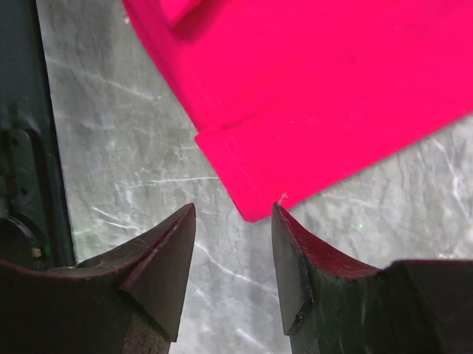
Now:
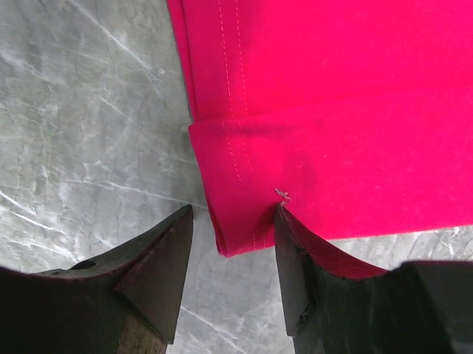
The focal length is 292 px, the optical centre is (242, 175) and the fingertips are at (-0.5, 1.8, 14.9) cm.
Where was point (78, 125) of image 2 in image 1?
[126, 149]
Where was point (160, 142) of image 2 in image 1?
[172, 141]
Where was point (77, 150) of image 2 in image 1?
[129, 165]
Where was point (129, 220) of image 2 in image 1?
[171, 204]
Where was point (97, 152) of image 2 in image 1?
[140, 162]
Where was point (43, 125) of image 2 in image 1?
[110, 156]
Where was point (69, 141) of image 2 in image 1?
[124, 161]
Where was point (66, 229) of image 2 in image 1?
[137, 225]
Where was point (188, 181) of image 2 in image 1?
[197, 161]
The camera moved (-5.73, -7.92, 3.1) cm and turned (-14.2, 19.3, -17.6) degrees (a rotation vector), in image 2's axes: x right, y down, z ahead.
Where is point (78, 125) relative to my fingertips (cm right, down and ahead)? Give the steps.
Same point in image 1: (126, 149)
Lens distortion: small
Corrected for the turn = (126, 149) rotated by (14.2, -19.3, 17.6) degrees = (5, -7)
Disparity in y = -7 - 125 = -132 px
Pixels from centre = -7 - 175 = -182 px
Depth = (focal length * move down - pixels from centre * move ahead) / disparity = (292 * (-7.92) - (-182) * 3.1) / (-132) = (-2312.64 - (-564.2)) / (-132) = -1748.44 / (-132) = 13.2 cm
Right of the camera = (x - centre x) * depth / focal length = (78 - 242) * 13.2 / 292 = -7.4 cm
Down from the camera = (y - centre y) * depth / focal length = (125 - 175) * 13.2 / 292 = -2.3 cm
Offset = (right, down, depth) - fingertips = (-7.4, -2.3, 13.2) - (-0.5, 1.8, 14.9) = (-6.9, -4.1, -1.7) cm
Between the fingers? no
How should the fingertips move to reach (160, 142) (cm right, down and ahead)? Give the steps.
Same point in image 1: (172, 141)
Lens distortion: small
Corrected for the turn = (172, 141) rotated by (14.2, -19.3, 17.6) degrees = (75, 10)
Disparity in y = 10 - 142 = -132 px
Pixels from centre = 10 - 175 = -165 px
Depth = (focal length * move down - pixels from centre * move ahead) / disparity = (292 * (-7.92) - (-165) * 3.1) / (-132) = (-2312.64 - (-511.5)) / (-132) = -1801.14 / (-132) = 13.6 cm
Right of the camera = (x - centre x) * depth / focal length = (160 - 242) * 13.6 / 292 = -3.8 cm
Down from the camera = (y - centre y) * depth / focal length = (142 - 175) * 13.6 / 292 = -1.5 cm
Offset = (right, down, depth) - fingertips = (-3.8, -1.5, 13.6) - (-0.5, 1.8, 14.9) = (-3.3, -3.3, -1.3) cm
Between the fingers? no
